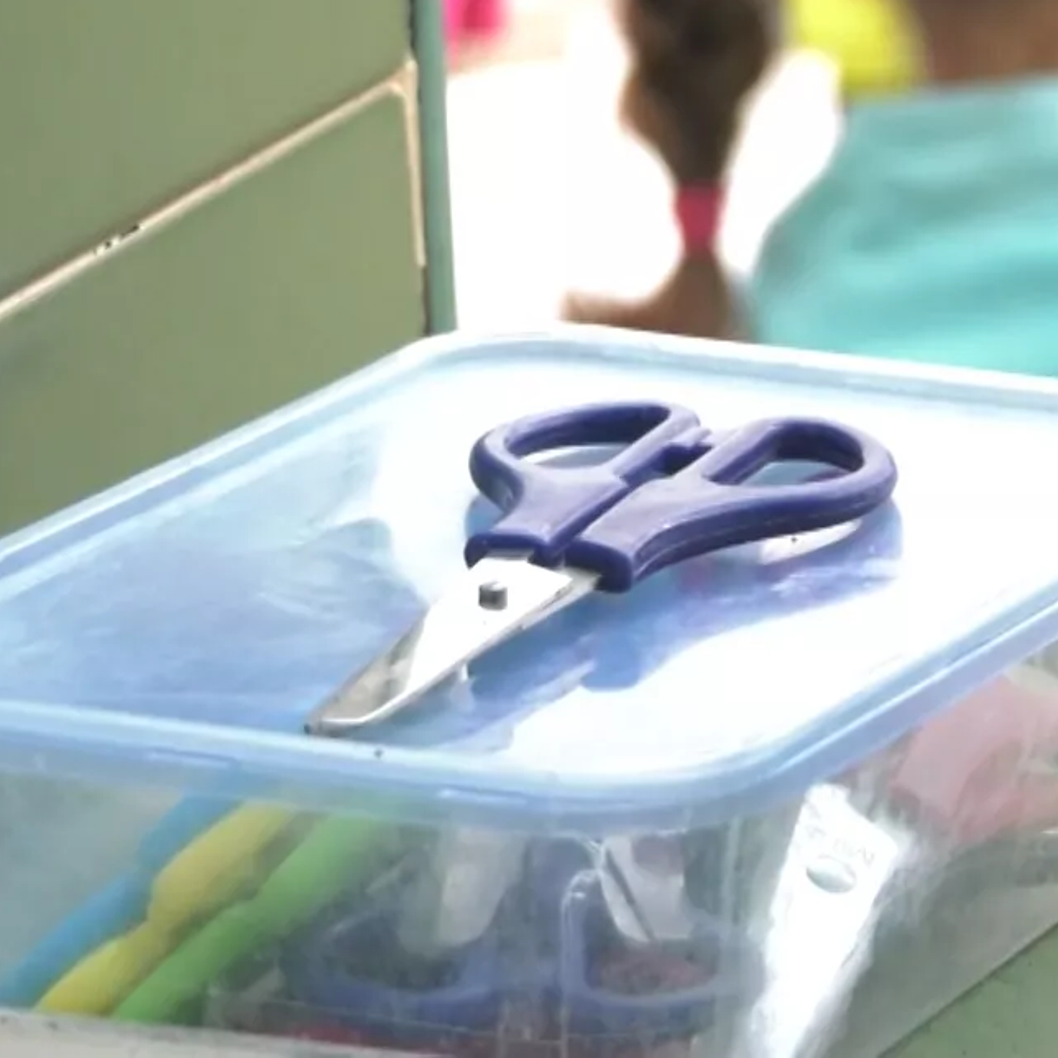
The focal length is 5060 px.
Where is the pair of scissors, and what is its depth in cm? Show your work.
Position in the image: (611, 523)
Edge pixels: (308, 725), (863, 434)
Span in pixels = √((863 - 308)² + (725 - 434)²) = 627 px
True span ≈ 8.5 cm
Depth = focal length × true span / span in pixels = 5060 × 8.5 / 627 = 68.6 cm
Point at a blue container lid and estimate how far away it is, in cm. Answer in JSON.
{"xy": [595, 687], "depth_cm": 65.2}
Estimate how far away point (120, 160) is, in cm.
76.8
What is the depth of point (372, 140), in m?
0.857
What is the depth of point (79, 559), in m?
0.710
